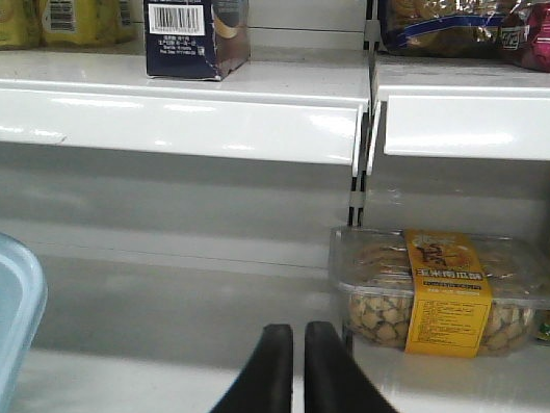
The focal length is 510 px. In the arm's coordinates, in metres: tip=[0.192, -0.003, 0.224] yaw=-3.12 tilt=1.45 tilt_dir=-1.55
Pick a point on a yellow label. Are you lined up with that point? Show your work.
Yellow label: at (442, 292)
Going straight down, the gripper lands at: (294, 361)
Offset right in the image ≈ 0.151 m
Offset up in the image ≈ 0.318 m
Image right, in the arm's axes = (cos(yaw), sin(yaw)) = (cos(-3.12), sin(-3.12)) = (-1.000, -0.022)
Image up, in the arm's axes = (-sin(yaw), cos(yaw)) = (0.022, -1.000)
Move = offset right × image right + offset up × image up = 0.151 × (-1.000, -0.022) + 0.318 × (0.022, -1.000) = (-0.144, -0.321) m
Goal = tip + move = (0.192, -0.003) + (-0.144, -0.321) = (0.048, -0.324) m
Length of the move = √((-0.144)² + (-0.321)²) = 0.352 m
Lined up (within 0.02 m)? 0.352 ≥ 0.02, so no
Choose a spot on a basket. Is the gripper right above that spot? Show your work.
Basket: at (0, 333)
Going straight down, the gripper lands at: (294, 361)
Offset right in the image ≈ -0.207 m
Offset up in the image ≈ 0.209 m
Image right, in the arm's axes = (cos(yaw), sin(yaw)) = (cos(-3.12), sin(-3.12)) = (-1.000, -0.022)
Image up, in the arm's axes = (-sin(yaw), cos(yaw)) = (0.022, -1.000)
Move = offset right × image right + offset up × image up = -0.207 × (-1.000, -0.022) + 0.209 × (0.022, -1.000) = (0.212, -0.204) m
Goal = tip + move = (0.192, -0.003) + (0.212, -0.204) = (0.404, -0.207) m
Length of the move = √(0.212² + (-0.204)²) = 0.294 m
Lined up (within 0.02 m)? 0.294 ≥ 0.02, so no
